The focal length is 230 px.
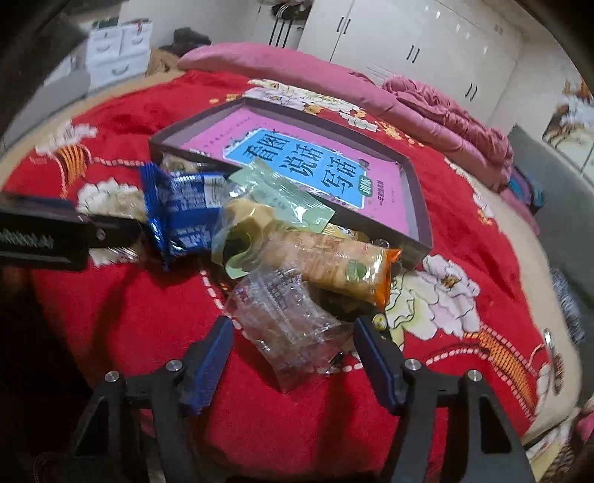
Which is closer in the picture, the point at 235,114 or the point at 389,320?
the point at 389,320

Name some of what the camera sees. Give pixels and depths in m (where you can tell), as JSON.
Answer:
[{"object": "blue packet", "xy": [185, 211], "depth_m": 0.124}, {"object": "crinkled clear packet", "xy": [286, 319]}, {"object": "pale green packet", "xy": [267, 207], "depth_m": 0.136}, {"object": "orange-ended packet", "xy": [342, 263], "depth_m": 0.126}]

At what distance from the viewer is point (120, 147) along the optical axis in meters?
0.185

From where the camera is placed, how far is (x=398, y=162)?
1.049ft

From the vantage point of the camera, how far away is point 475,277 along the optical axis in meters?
0.219

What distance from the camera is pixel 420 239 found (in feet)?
0.678

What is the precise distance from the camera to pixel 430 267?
0.667 feet

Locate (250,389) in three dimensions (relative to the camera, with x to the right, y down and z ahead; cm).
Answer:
(-2.4, 7.0, 10.7)

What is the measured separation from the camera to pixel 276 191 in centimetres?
16.2

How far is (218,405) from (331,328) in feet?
0.241

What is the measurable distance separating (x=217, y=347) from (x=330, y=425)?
7.9 centimetres

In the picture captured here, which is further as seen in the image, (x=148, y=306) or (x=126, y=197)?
(x=126, y=197)

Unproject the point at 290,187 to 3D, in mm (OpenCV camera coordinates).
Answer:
(-3, -56, 168)

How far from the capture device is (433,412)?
4.8cm

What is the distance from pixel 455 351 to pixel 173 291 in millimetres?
218

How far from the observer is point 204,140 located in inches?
9.57

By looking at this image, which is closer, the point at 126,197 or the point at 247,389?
the point at 247,389

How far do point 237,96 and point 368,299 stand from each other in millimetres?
453
